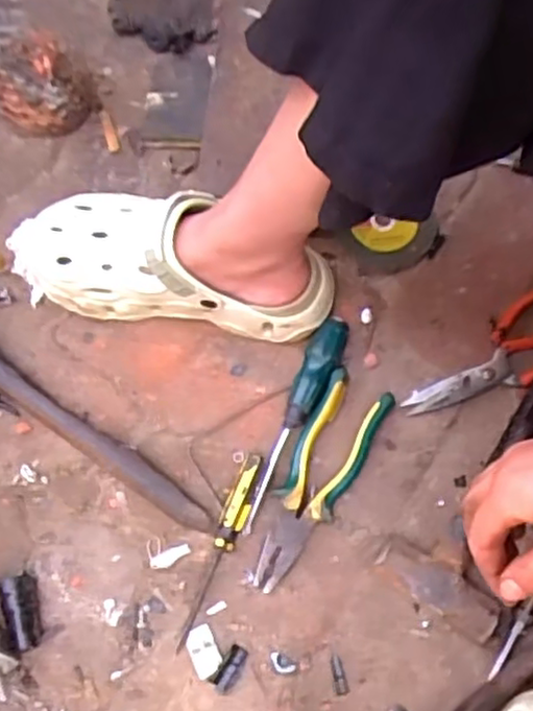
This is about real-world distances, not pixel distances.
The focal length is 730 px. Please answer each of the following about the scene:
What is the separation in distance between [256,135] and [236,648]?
434 mm

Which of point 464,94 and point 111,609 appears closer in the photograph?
point 464,94

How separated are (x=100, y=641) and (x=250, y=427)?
0.679 feet

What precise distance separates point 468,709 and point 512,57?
18.21 inches

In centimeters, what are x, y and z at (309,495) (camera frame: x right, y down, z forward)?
(3.6, 11.8, 60.9)

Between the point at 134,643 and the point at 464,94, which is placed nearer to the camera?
the point at 464,94

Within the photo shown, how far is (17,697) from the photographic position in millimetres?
555

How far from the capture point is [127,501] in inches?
23.80

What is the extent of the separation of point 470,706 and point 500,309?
0.340 m

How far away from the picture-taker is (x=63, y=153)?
0.703 meters

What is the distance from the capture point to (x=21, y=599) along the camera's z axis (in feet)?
1.837

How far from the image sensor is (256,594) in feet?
1.904

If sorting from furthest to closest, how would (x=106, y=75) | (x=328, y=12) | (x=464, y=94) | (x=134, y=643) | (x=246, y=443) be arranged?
(x=106, y=75), (x=246, y=443), (x=134, y=643), (x=328, y=12), (x=464, y=94)

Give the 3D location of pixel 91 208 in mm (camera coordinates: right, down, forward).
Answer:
(-149, -125, 629)

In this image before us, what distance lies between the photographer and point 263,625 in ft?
1.882

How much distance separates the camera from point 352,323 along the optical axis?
0.665 metres

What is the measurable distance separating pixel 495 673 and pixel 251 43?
0.484 m

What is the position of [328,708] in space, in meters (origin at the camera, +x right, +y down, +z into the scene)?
(0.048, 0.273, 0.557)

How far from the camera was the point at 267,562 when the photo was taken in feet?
1.902

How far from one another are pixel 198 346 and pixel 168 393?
50 mm

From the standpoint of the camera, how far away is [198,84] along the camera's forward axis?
2.367 feet

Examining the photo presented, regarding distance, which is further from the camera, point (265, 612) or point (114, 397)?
point (114, 397)

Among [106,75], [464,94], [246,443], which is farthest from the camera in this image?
[106,75]
